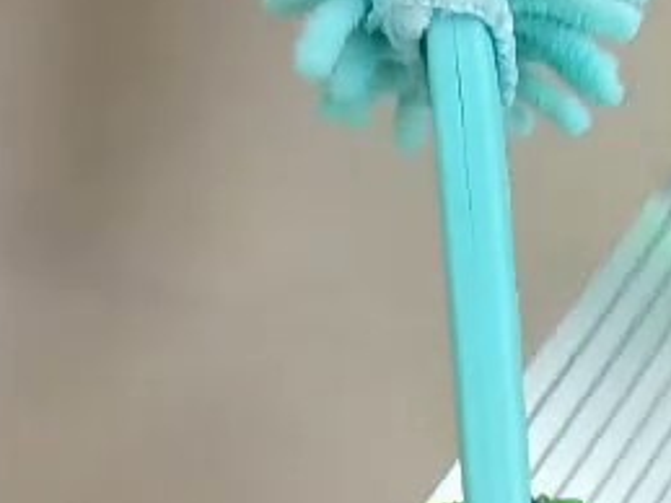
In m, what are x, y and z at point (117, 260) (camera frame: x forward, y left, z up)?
(0.435, 0.103, -0.004)

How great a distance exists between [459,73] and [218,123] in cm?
34.0

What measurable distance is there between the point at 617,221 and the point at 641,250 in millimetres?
196

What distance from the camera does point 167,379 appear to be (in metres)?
0.440

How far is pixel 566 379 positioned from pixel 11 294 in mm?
435

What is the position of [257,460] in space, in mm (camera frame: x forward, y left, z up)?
(454, 39, -102)

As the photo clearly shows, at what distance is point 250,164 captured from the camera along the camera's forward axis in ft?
1.521

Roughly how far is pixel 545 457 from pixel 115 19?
0.448 metres

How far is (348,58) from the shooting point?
0.470ft

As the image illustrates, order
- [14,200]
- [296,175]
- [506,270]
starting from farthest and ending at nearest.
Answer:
1. [296,175]
2. [14,200]
3. [506,270]

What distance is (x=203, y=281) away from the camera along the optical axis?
450mm

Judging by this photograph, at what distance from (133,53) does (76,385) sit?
0.159m

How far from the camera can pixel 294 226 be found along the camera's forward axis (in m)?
0.471

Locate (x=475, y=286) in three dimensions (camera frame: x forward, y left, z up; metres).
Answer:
(0.125, -0.019, -0.005)

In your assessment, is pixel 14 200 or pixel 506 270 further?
pixel 14 200

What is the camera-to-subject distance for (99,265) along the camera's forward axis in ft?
1.416

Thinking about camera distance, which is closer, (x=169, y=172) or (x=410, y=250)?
(x=169, y=172)

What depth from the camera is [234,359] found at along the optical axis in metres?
0.454

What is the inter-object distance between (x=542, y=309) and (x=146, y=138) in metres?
0.240

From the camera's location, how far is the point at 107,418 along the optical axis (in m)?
0.427

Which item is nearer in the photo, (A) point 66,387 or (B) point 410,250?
(A) point 66,387

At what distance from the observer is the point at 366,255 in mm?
485

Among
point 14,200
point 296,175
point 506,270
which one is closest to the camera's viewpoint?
point 506,270
